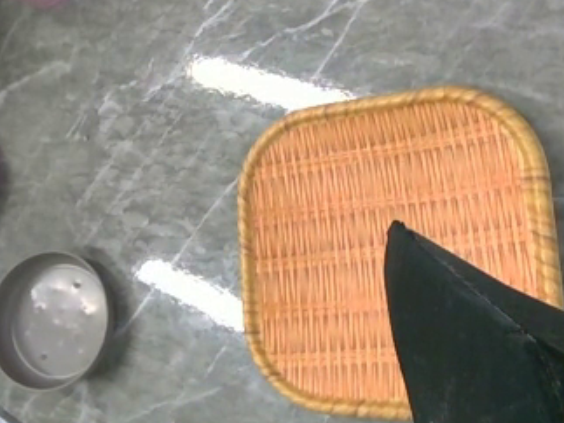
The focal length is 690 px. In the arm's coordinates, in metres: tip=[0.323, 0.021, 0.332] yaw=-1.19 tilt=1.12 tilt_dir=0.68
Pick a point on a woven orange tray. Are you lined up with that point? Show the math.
Woven orange tray: pixel (446, 159)
Spot straight below the gripper: (480, 258)
Gap right in the picture ~ -0.014 m
Gap up in the picture ~ 0.059 m
Picture right, in the arm's axes = (cos(yaw), sin(yaw)) = (cos(-1.19), sin(-1.19)) = (0.372, -0.928)
Picture up, in the arm's axes = (-sin(yaw), cos(yaw)) = (0.928, 0.372)
Move = gap right * picture right + gap up * picture up = -0.014 * (0.372, -0.928) + 0.059 * (0.928, 0.372) = (0.050, 0.035) m
Target = tip + move = (0.323, 0.021) + (0.050, 0.035) = (0.373, 0.056) m
Length of the move = sqrt(0.050**2 + 0.035**2) = 0.061 m
Lined up (within 0.02 m)? 0.061 >= 0.02, so no
